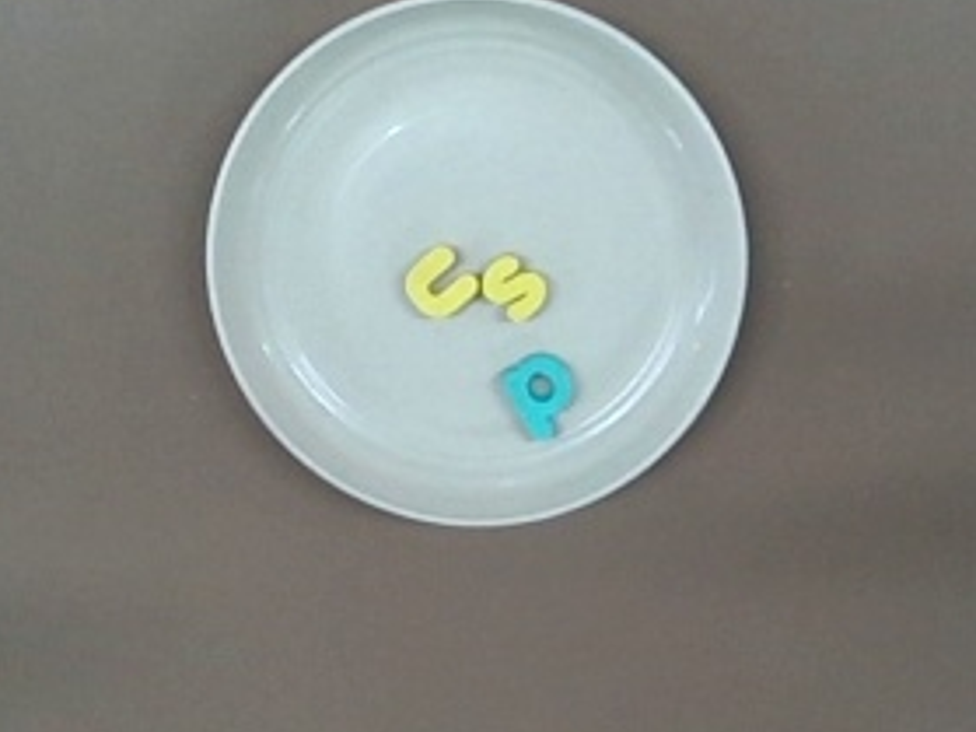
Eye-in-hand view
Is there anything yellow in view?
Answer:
Yes, there are two small yellow letter-shaped pieces.
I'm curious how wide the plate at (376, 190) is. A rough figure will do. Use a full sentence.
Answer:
The physical width of the plate at (376, 190) comes out to 20 centimetres.
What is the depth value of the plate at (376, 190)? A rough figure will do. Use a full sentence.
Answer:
The plate at (376, 190) has a depth from the camera of 51 centimetres.
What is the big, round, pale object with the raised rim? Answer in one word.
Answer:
Plate
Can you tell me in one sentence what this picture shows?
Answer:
Two yellow letter-shaped pieces and one turquoise letter-shaped piece lie on a round, pale plate on a brownish-grey surface.
